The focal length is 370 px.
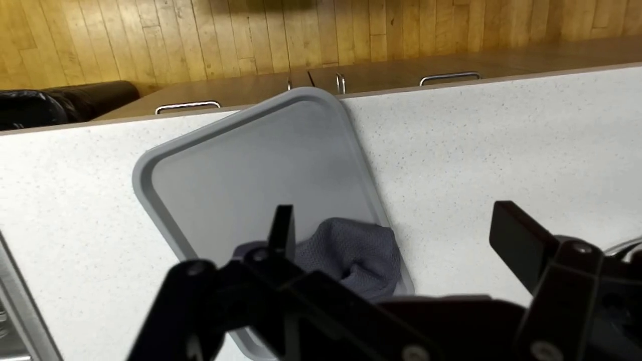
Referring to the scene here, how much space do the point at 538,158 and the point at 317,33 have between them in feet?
3.048

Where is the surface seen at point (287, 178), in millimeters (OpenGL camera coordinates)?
(-51, 4, -511)

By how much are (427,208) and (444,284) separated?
0.152 metres

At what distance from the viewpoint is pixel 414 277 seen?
600 mm

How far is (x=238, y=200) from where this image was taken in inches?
20.33

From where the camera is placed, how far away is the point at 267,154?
1.622 ft

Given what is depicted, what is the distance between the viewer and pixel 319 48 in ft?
4.191

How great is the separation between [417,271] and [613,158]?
1.088 ft

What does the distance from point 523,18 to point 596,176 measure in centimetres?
98.8

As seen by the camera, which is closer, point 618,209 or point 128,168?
point 128,168

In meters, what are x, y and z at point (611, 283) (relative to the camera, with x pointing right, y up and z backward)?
(0.086, -0.031, -0.111)

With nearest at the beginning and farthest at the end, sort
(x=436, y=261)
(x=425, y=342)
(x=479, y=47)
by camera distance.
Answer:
(x=425, y=342), (x=436, y=261), (x=479, y=47)

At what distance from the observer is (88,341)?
1.929 feet

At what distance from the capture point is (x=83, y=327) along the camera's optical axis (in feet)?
1.893

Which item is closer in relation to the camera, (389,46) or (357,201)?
(357,201)

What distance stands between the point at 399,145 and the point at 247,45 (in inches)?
36.63

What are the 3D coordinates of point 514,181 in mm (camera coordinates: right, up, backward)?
(280, 0, -543)

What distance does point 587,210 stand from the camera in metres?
0.573

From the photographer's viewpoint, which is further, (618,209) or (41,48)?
(41,48)

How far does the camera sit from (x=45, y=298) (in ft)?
1.809

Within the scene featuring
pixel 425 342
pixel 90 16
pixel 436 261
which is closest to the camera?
pixel 425 342

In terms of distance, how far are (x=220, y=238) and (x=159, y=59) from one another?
3.144 ft

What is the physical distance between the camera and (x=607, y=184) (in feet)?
1.831
